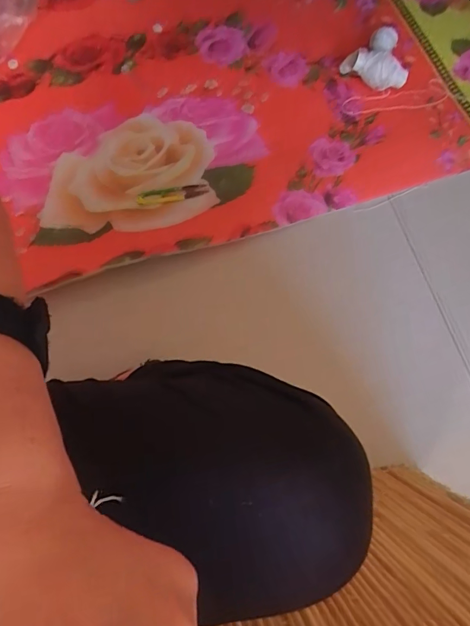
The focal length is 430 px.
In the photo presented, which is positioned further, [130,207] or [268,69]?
[268,69]

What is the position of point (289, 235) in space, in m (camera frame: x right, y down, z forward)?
(0.093, -0.135, 0.743)

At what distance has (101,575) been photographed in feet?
0.45

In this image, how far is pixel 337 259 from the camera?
0.73 meters

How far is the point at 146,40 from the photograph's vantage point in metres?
0.94

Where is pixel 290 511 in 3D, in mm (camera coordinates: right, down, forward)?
(26, 92, 199)

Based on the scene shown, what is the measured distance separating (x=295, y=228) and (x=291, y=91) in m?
0.33

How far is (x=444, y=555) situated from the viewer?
39.0 cm

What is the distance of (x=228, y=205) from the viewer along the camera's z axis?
2.477ft

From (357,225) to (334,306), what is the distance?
0.533 feet

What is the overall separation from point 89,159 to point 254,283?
39.6 centimetres

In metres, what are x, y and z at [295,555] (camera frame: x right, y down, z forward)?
(0.029, 0.116, 0.206)

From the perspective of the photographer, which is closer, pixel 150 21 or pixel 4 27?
pixel 4 27

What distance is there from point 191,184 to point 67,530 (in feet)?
2.35

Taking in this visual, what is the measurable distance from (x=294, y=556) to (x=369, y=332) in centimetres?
52.6

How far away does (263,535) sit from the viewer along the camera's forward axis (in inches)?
7.94

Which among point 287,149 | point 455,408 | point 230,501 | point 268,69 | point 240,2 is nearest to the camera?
point 230,501

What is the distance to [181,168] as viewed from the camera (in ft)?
2.66

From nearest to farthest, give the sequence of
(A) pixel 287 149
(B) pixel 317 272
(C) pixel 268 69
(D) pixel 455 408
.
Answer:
1. (D) pixel 455 408
2. (B) pixel 317 272
3. (A) pixel 287 149
4. (C) pixel 268 69

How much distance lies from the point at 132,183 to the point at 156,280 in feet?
0.66

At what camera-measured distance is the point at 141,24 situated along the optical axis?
3.484ft

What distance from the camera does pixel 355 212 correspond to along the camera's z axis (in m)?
0.77

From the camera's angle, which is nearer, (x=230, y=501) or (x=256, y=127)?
(x=230, y=501)
